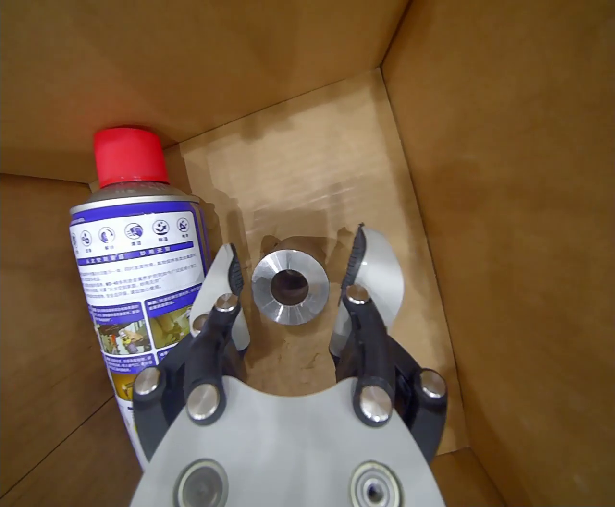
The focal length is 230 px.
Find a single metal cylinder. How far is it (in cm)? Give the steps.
Position in the image: (290, 307)
Opposite edges: (251, 287), (329, 287)
Span in the image = 329 − 251 = 78 px
Real span ≈ 3.7 cm
Depth = focal length × real span / span in the image = 230 × 3.7 / 78 = 10.9 cm
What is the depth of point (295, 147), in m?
0.14
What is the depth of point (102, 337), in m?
0.11
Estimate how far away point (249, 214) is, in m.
0.15
